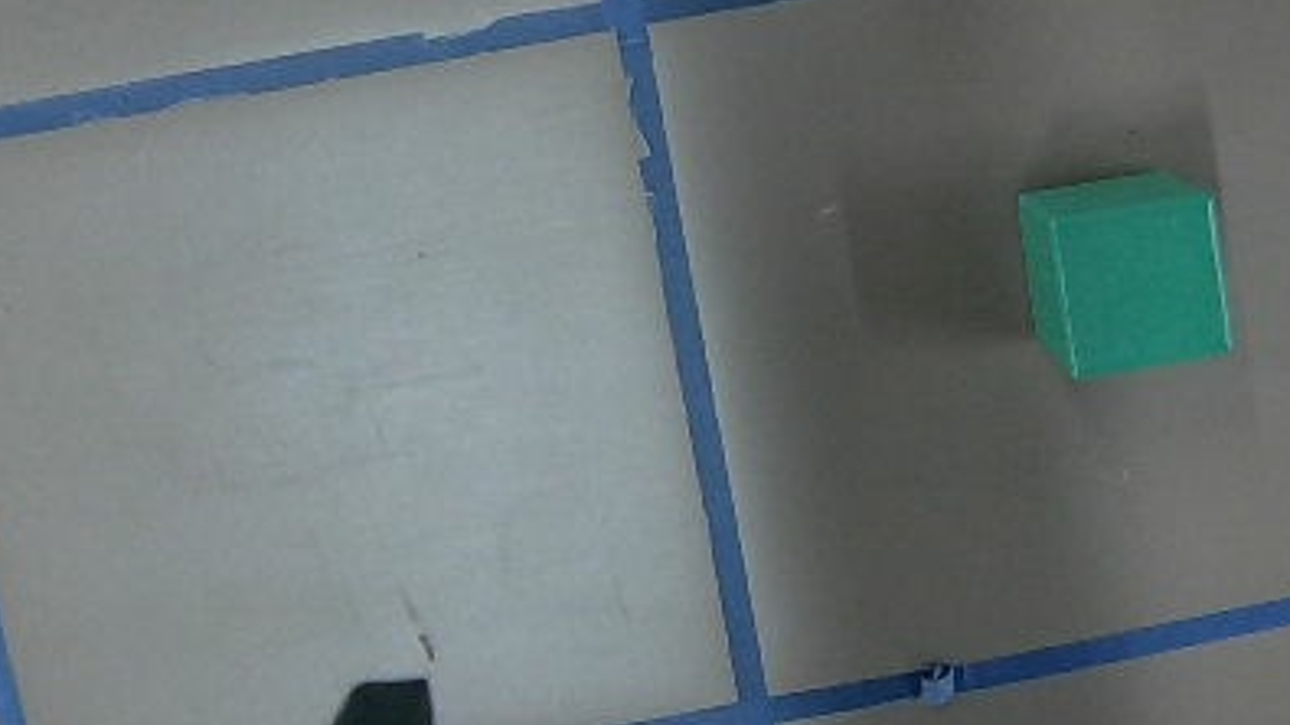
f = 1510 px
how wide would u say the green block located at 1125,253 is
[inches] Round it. 2 inches
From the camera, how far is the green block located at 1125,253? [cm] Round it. 44 centimeters
